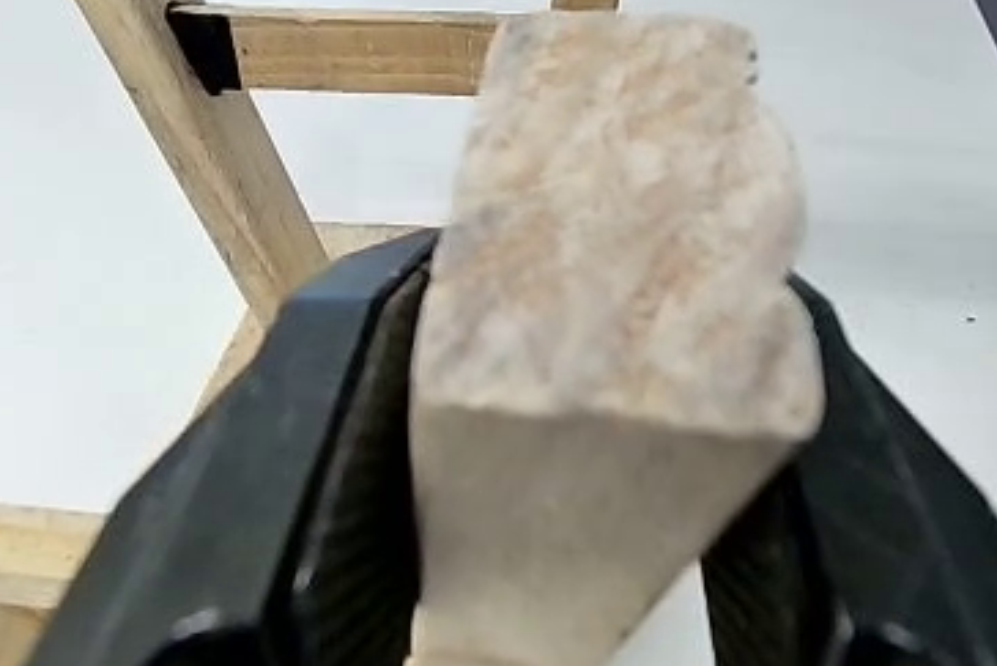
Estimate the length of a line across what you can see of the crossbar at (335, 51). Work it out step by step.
Real size ≈ 2.0 cm
Edges: (334, 92), (336, 13)
Size in the image = √((336 − 334)² + (92 − 13)²) = 79 px
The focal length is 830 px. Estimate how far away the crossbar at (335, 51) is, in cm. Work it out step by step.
Depth = focal length × real size / size in the image = 830 × 2.0 / 79 = 21.0 cm
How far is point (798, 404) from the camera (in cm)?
5.6
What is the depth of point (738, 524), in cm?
6.7
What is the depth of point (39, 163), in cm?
43.6
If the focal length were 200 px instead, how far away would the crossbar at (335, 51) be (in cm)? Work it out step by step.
Depth = focal length × real size / size in the image = 200 × 2.0 / 79 = 5.1 cm
